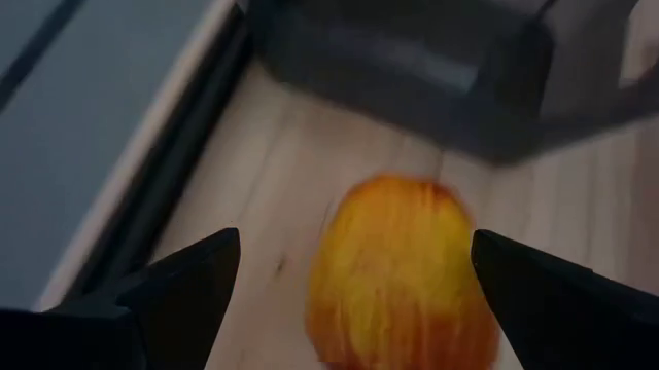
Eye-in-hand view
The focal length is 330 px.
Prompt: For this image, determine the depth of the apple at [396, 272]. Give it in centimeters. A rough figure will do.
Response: 11 cm

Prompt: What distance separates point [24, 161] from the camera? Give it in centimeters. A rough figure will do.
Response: 17 cm

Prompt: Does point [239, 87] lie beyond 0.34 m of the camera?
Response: No

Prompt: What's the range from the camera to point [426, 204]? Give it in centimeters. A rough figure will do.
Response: 12 cm

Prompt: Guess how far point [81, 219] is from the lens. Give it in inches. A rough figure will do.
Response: 6 in

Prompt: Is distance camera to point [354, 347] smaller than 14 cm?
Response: Yes

